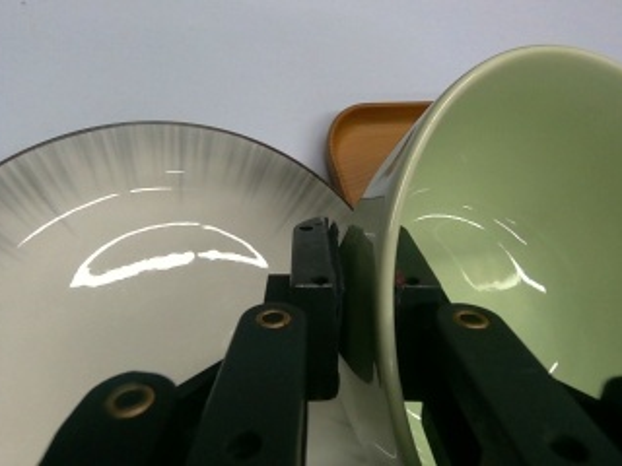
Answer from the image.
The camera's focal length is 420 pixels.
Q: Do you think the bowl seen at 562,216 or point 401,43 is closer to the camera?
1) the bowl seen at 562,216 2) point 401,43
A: 1)
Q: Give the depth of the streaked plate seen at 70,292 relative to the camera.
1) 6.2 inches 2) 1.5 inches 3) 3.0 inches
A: 1)
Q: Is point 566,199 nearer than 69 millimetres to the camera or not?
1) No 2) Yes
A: 1)
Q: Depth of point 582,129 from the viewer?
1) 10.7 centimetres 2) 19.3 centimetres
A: 1)
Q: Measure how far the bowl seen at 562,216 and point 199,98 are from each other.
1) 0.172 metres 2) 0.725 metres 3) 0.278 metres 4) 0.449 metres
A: 1)
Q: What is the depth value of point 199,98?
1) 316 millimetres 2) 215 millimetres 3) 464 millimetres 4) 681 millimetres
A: 2)
